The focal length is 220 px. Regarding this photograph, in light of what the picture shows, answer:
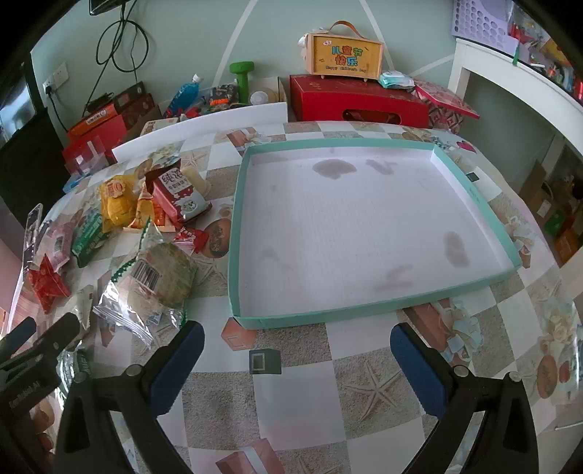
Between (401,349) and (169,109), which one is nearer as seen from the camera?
(401,349)

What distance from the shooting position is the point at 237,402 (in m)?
0.137

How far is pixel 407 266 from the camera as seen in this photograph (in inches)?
7.47

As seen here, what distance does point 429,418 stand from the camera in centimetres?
11.8

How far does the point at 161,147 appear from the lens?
13.12 inches

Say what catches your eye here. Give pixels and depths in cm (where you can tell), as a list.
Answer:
- clear-bagged biscuits (160, 277)
- teal tray (364, 314): 16.4 cm

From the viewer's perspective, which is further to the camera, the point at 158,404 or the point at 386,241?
the point at 386,241

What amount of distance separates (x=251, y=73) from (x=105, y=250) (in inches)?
24.40

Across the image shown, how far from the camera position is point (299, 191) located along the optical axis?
0.251 metres

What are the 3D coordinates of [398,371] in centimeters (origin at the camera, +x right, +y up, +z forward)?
(8.0, -8.8, 14.4)

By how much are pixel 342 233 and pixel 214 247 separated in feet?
0.420

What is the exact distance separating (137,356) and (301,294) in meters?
0.164

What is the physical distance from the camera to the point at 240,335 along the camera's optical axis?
6.60 inches

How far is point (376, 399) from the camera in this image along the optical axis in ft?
0.440

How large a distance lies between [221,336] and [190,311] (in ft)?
0.125

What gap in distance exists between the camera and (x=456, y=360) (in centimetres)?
13.9

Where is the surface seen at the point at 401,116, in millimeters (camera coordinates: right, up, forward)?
(254, 338, 416)

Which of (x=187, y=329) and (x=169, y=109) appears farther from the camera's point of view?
(x=169, y=109)
